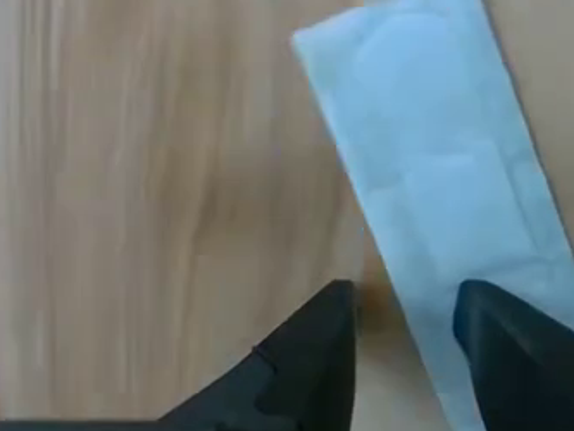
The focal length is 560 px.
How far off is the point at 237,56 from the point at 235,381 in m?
0.046

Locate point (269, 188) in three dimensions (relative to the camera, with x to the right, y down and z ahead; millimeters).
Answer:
(-2, -4, 85)

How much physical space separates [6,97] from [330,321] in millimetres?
62

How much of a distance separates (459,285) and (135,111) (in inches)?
2.16

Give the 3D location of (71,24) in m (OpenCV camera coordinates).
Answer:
(-0.032, -0.029, 0.089)

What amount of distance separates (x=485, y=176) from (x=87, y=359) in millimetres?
71

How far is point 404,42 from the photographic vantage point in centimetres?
7.2

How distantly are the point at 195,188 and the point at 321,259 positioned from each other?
22 millimetres

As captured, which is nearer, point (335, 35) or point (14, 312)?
point (335, 35)

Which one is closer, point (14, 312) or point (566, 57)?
point (566, 57)

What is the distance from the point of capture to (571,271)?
0.238 feet

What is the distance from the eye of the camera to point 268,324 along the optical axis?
8.9 cm

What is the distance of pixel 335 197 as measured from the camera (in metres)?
0.078

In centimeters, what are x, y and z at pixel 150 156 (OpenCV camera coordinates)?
(-2.0, -0.9, 8.9)

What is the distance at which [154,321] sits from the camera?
3.69 inches

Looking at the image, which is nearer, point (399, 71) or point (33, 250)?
point (399, 71)

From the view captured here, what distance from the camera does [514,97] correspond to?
70mm

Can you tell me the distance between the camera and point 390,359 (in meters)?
0.081

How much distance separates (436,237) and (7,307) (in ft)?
0.236

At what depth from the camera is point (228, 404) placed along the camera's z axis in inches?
2.40

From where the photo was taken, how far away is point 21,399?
0.102 metres
